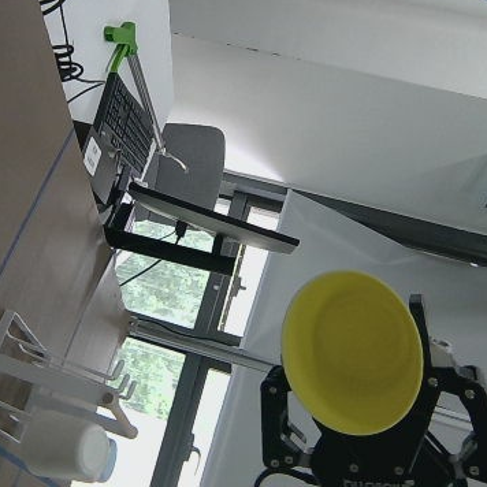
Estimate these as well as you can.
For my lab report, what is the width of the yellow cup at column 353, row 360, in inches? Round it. Roughly 3 inches
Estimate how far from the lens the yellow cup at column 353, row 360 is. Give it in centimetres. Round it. Roughly 40 centimetres
